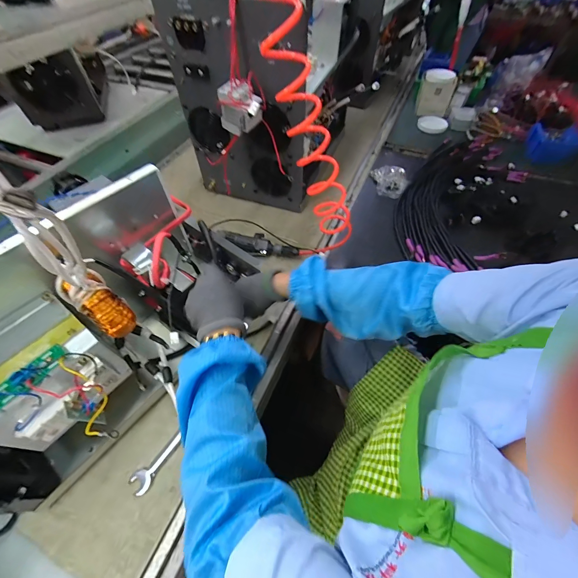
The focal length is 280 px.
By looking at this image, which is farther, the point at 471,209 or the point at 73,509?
the point at 471,209

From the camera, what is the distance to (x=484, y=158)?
0.86 metres

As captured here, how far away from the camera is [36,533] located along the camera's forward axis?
413mm

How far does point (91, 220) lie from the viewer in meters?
0.47

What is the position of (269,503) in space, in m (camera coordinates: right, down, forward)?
(-0.018, 0.203, 0.266)

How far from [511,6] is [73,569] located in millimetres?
2810

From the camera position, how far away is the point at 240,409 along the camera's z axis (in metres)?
0.33

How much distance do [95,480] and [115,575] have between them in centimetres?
13.0

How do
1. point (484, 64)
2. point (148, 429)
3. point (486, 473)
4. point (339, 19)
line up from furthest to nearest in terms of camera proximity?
point (484, 64) > point (339, 19) > point (148, 429) > point (486, 473)

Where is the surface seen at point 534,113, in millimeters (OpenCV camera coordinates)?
(847, -605, 972)

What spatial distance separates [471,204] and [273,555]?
0.84 metres

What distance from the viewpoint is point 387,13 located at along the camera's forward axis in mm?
1004

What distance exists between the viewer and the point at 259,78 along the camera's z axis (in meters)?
0.56

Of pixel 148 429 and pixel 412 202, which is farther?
pixel 412 202

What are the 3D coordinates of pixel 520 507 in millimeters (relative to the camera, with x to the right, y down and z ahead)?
(123, 116, 149)

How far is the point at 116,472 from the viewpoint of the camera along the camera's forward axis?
0.46m

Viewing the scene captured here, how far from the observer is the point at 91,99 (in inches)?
44.41

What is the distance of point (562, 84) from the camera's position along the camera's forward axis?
963 mm

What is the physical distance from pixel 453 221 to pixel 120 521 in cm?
90.2

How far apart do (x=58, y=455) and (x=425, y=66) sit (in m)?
1.51

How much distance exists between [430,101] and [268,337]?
103.2 cm

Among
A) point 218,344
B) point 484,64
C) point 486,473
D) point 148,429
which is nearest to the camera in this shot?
point 486,473

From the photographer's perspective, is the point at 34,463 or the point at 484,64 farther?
the point at 484,64
